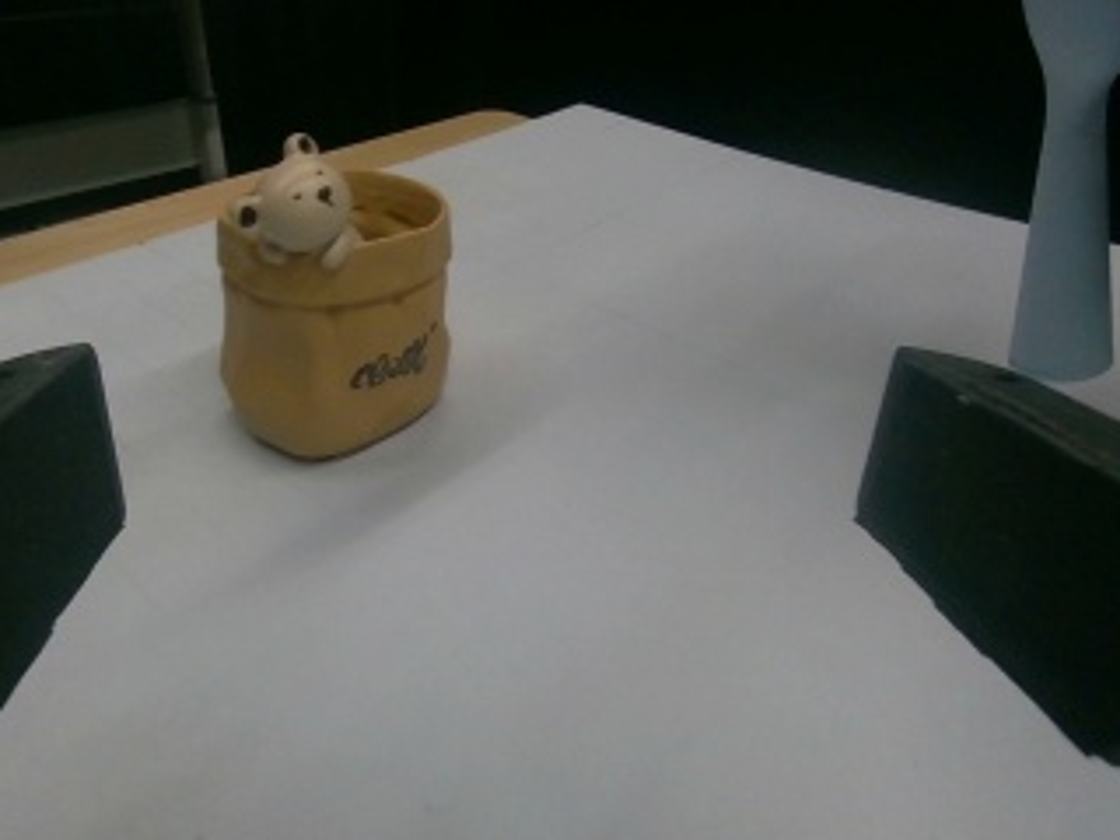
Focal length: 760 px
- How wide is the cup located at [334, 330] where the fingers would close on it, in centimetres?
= 7.3
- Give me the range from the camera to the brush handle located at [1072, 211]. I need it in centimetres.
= 24.1
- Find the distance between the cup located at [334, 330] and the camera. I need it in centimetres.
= 23.5
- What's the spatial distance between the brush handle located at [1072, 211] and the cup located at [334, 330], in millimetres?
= 239
